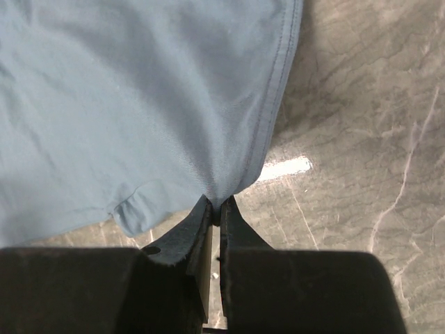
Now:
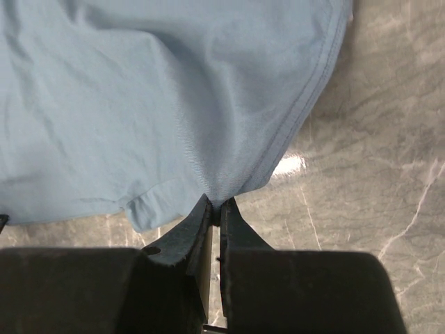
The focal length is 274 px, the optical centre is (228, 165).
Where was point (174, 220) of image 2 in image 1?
[164, 221]
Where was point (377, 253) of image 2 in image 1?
[369, 232]
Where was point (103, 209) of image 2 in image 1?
[95, 217]
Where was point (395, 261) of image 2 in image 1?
[390, 237]
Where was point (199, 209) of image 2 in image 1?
on the gripper
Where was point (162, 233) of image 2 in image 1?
[156, 235]
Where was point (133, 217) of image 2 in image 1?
[123, 222]
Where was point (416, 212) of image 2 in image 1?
[403, 182]
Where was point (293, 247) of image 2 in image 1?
[285, 236]
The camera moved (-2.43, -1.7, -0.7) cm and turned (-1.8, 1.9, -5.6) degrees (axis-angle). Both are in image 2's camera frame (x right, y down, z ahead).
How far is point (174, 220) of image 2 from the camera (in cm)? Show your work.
Same point in image 1: (164, 221)
Lens distortion: small
With the camera's turn undone = (164, 221) rotated by (1.8, -1.9, 5.6) degrees = (150, 206)
Shift in x = 150 - 174 = -24 px
Pixels from centre = 150 - 228 = -78 px
Depth = (focal length * move right - pixels from centre * move ahead) / shift = (274 * (-2.43) - (-78) * (-0.7)) / (-24) = (-665.82 - 54.6) / (-24) = -720.42 / (-24) = 30.0 cm
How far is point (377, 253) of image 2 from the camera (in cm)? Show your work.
Same point in image 1: (369, 232)
Lens distortion: small
With the camera's turn undone = (369, 232) rotated by (1.8, -1.9, 5.6) degrees = (350, 235)
Shift in x = 350 - 377 = -27 px
Pixels from centre = 350 - 228 = 122 px
Depth = (focal length * move right - pixels from centre * move ahead) / shift = (274 * (-2.43) - 122 * (-0.7)) / (-27) = (-665.82 - (-85.4)) / (-27) = -580.42 / (-27) = 21.5 cm
